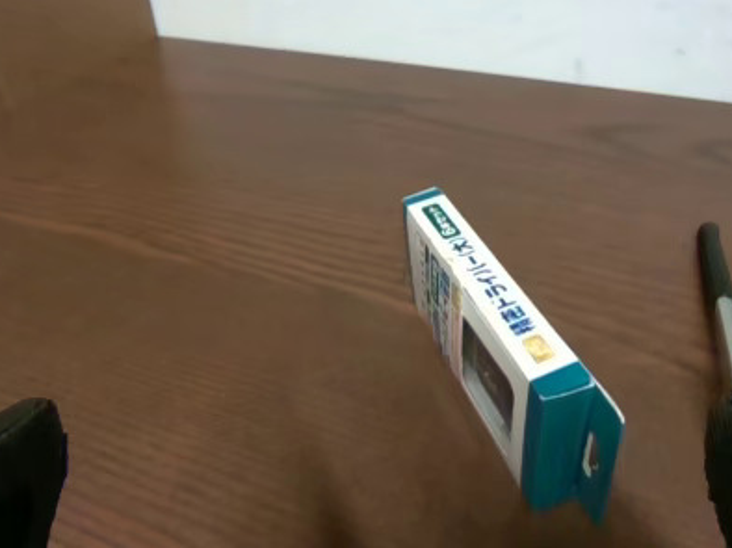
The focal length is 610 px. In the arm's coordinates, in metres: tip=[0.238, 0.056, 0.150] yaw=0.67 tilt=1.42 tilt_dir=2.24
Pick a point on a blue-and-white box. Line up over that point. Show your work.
Blue-and-white box: at (506, 346)
Spot straight below the gripper: below the image
Offset right in the image ≈ 0.037 m
Offset up in the image ≈ 0.096 m
Image right, in the arm's axes = (cos(yaw), sin(yaw)) = (cos(0.67), sin(0.67)) = (0.784, 0.621)
Image up, in the arm's axes = (-sin(yaw), cos(yaw)) = (-0.621, 0.784)
Move = offset right × image right + offset up × image up = 0.037 × (0.784, 0.621) + 0.096 × (-0.621, 0.784) = (-0.031, 0.098) m
Goal = tip + move = (0.238, 0.056) + (-0.031, 0.098) = (0.207, 0.154) m
Distance to move = √((-0.031)² + 0.098²) = 0.103 m
Lined up before moving (within 0.02 m)? 0.103 ≥ 0.02, so no
